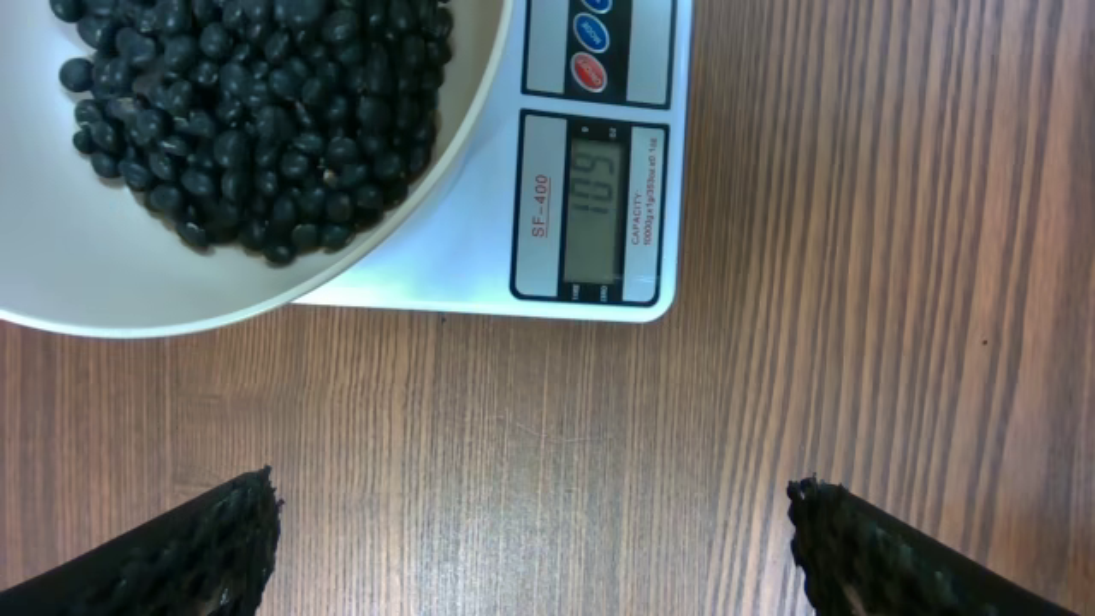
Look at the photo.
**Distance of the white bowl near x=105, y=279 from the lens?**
14 cm.

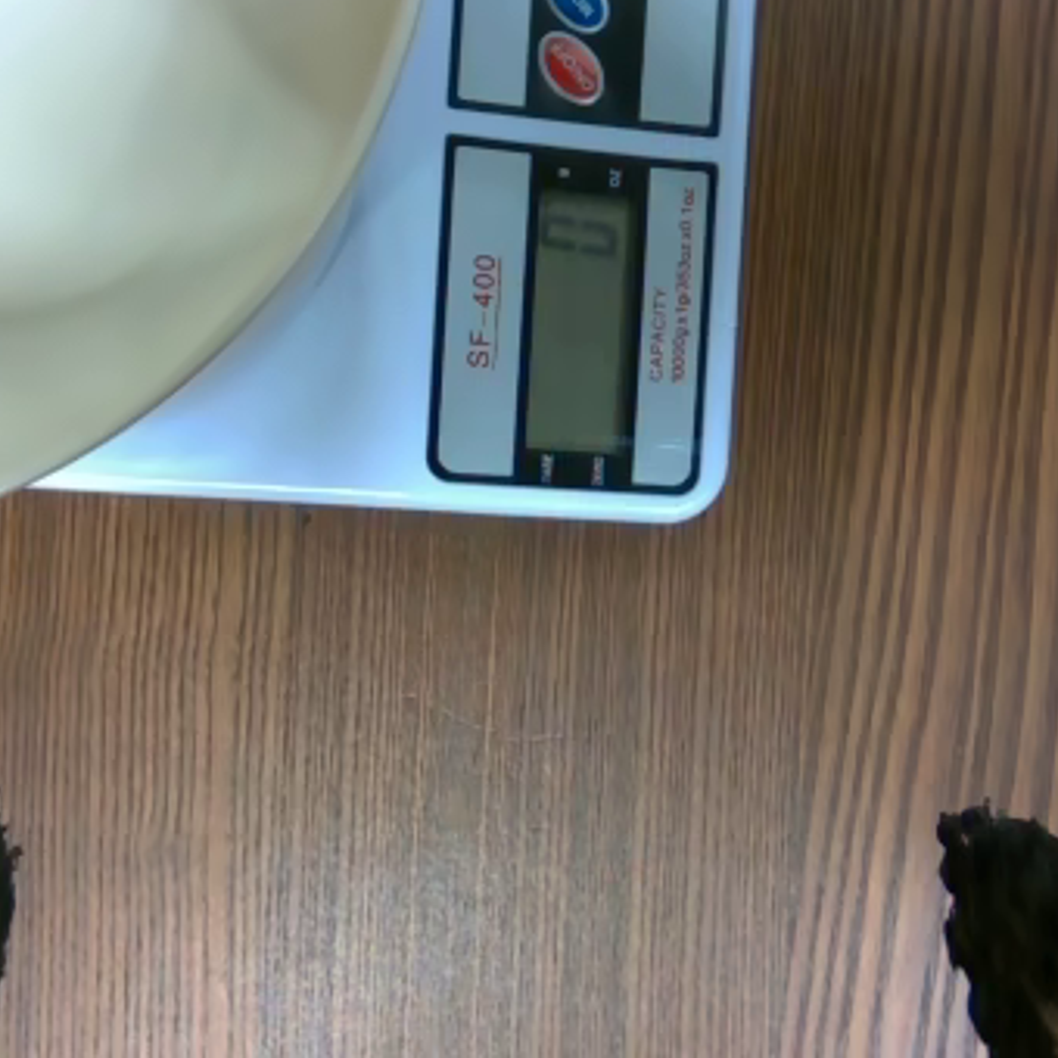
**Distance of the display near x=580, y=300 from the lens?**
20 cm.

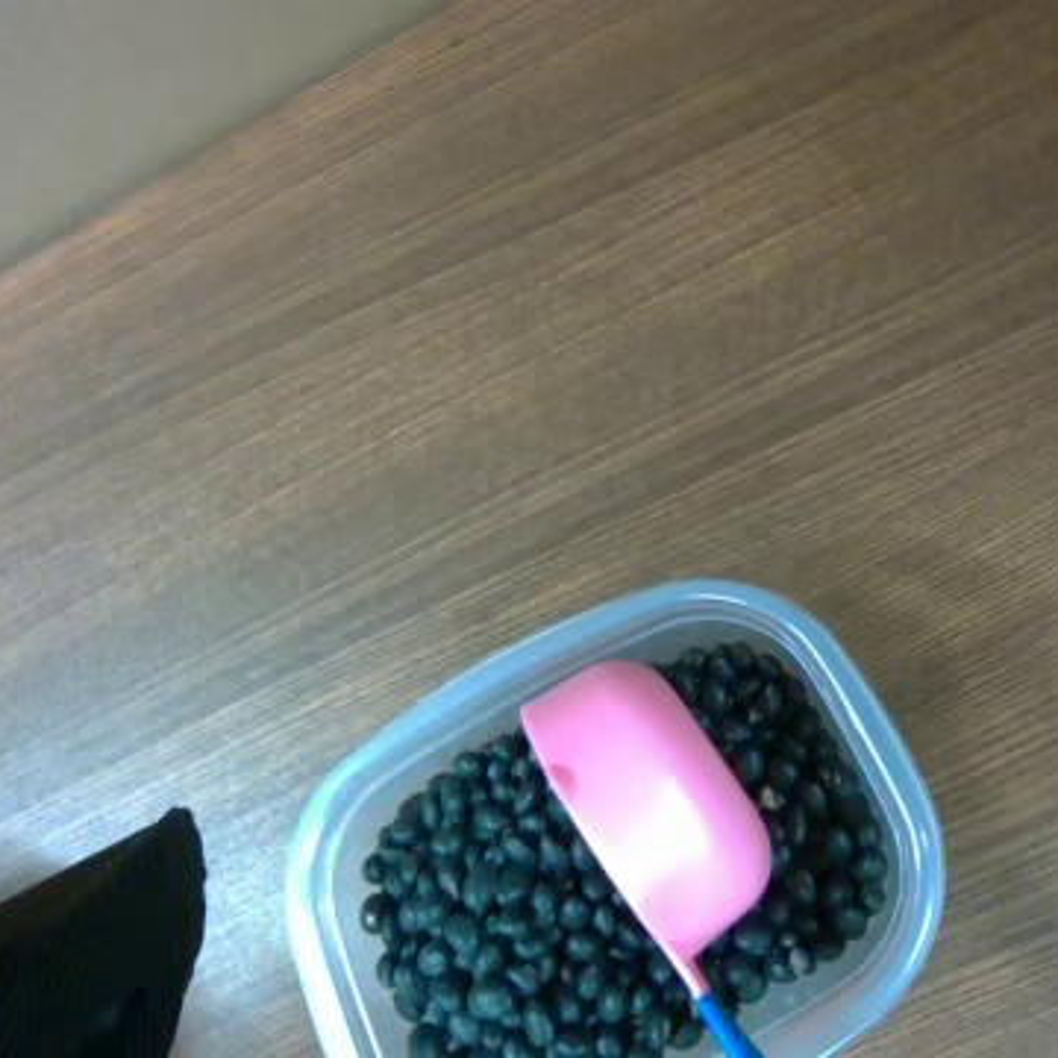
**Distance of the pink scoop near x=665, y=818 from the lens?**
22 cm.

